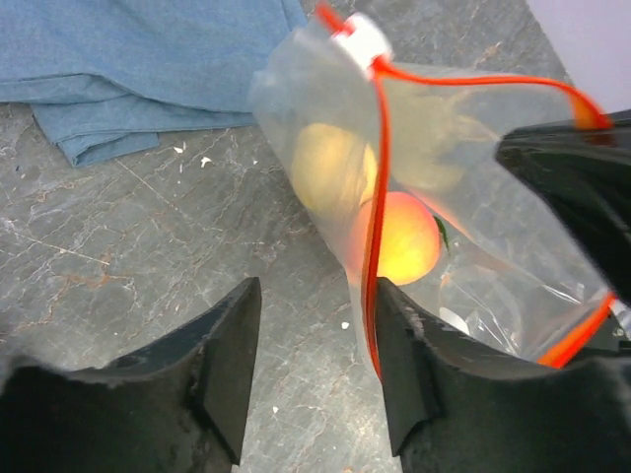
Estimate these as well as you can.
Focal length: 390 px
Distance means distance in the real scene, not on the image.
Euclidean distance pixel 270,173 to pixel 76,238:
17.4 cm
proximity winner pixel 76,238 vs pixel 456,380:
pixel 456,380
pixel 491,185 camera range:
44.3 cm
